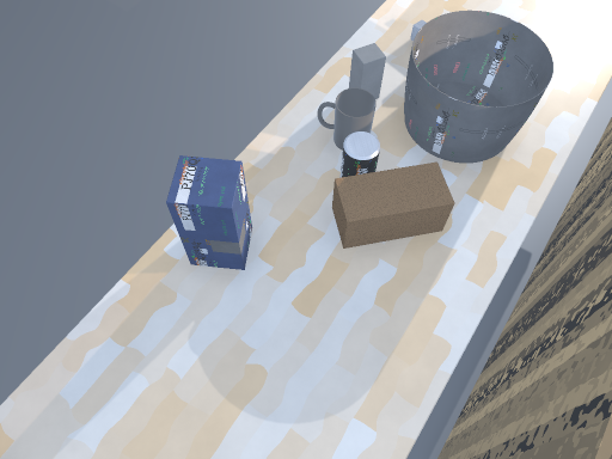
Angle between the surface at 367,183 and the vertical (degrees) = 90
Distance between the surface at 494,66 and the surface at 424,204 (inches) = 16.8
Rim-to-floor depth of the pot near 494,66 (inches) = 6.8
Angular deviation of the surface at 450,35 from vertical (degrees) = 2
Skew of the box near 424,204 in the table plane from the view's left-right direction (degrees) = 12
